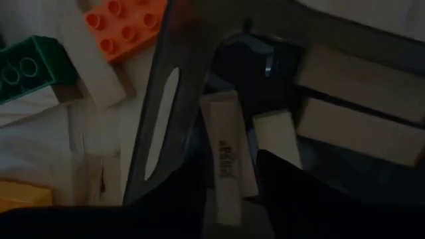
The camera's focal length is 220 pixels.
1. Report fingertip-to-orange brick at pixel (126,20) range. Answer in cm. Roughly is fine.
roughly 11 cm
